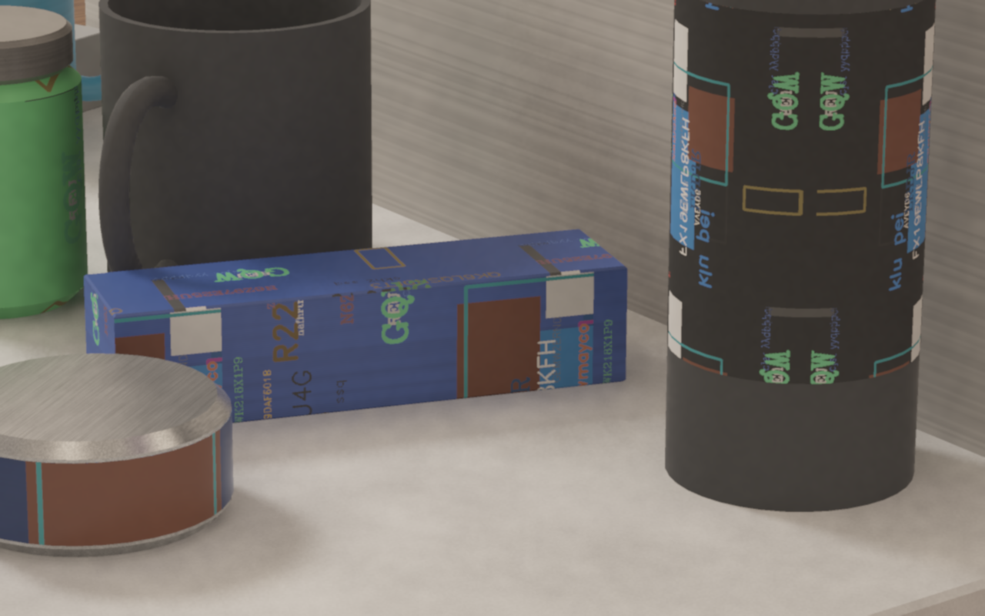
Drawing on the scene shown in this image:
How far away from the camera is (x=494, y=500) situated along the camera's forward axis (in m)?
1.021

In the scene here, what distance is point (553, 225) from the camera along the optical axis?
1.223m

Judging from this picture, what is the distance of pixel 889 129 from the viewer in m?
0.985

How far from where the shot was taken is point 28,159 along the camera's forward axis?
116.3cm

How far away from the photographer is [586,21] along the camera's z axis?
118.5cm

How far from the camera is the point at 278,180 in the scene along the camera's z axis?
1.131 metres

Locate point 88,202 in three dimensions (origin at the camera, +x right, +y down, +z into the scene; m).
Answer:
(-0.155, -0.041, 1.319)

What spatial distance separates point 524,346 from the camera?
110.7 centimetres

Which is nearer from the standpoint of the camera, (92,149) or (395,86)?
(395,86)

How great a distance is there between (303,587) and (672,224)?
6.29 inches

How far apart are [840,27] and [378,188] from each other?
0.374 metres

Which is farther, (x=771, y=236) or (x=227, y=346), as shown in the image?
(x=227, y=346)

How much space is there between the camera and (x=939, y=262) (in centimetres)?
105.9

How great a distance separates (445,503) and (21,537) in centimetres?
12.8

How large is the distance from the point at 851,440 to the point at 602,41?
0.738 ft

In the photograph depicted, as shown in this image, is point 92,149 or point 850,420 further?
point 92,149

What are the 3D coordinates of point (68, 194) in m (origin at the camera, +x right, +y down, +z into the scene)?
(-0.145, -0.039, 1.179)

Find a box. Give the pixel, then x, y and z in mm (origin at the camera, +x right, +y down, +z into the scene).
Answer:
(376,322), at (-37, 5, 1088)
